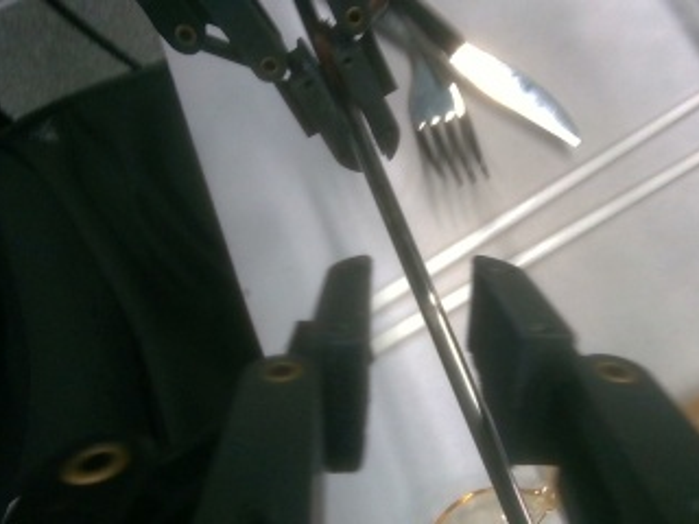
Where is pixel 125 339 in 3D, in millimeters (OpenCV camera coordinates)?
(-118, 41, 258)

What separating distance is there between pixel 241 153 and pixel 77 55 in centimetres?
105.9

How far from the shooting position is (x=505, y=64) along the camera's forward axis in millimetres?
206

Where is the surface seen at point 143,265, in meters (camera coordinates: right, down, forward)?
(-0.117, 0.002, 0.277)

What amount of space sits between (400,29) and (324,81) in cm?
8.7

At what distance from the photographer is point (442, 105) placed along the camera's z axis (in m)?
0.205

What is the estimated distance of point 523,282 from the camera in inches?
3.51

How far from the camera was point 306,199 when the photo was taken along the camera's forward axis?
211 millimetres

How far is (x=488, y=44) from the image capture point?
0.210 metres

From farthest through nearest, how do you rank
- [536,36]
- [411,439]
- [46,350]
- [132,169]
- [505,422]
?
[132,169], [46,350], [536,36], [411,439], [505,422]

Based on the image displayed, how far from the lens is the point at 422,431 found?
18.3cm

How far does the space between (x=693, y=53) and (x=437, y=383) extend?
17.6 cm

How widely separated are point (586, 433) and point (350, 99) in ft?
0.394

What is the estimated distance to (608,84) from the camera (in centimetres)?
19.6

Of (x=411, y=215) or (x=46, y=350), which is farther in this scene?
(x=46, y=350)

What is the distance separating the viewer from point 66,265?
26.7 centimetres

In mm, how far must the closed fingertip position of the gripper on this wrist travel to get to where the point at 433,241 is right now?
89

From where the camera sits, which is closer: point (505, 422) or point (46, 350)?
point (505, 422)

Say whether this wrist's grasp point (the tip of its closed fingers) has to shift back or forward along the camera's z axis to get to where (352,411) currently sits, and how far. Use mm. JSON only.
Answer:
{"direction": "back", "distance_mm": 33}

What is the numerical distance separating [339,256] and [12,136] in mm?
263

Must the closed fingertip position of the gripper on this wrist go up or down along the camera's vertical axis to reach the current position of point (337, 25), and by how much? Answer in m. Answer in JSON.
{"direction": "up", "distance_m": 0.076}

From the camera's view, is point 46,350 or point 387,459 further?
point 46,350

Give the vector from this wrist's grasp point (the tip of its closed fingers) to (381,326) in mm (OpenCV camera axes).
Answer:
(-3, 20, 82)

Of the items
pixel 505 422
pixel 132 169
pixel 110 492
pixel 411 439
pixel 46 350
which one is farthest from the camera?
pixel 132 169

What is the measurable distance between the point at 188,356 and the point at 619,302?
211mm

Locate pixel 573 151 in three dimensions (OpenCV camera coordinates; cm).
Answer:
(9.4, -4.6, 19.3)

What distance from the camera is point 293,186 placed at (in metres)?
0.214
